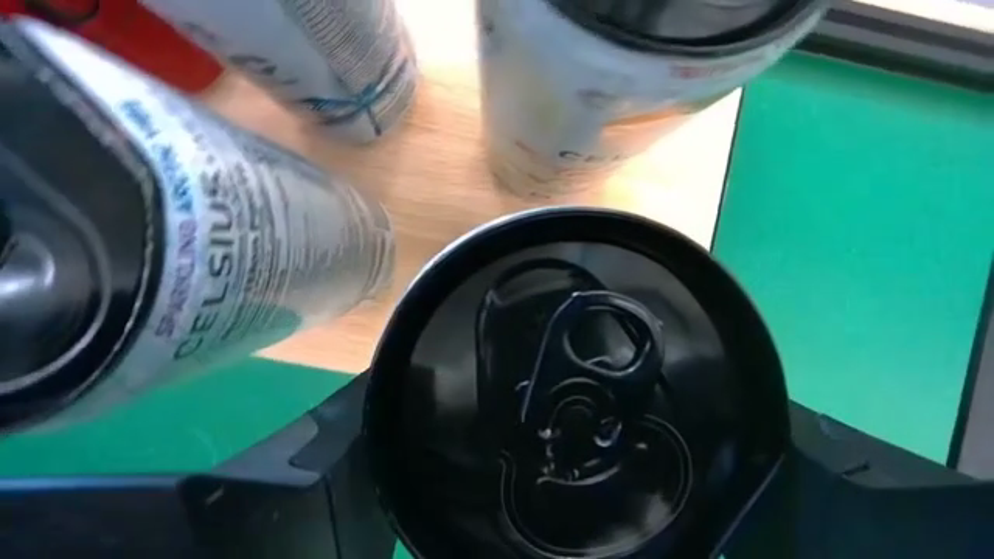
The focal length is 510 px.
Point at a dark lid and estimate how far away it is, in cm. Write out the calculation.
Position in the image: (578, 393)
Edges: (370, 383), (783, 383)
Apparent size = 783 − 370 = 413 px
Actual size ≈ 6.2 cm
Depth = focal length × actual size ÷ apparent size = 510 × 6.2 ÷ 413 = 7.7 cm
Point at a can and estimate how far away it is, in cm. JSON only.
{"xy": [191, 246], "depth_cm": 7.0}
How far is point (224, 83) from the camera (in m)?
0.21
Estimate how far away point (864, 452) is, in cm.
6.4
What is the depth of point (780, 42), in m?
0.07
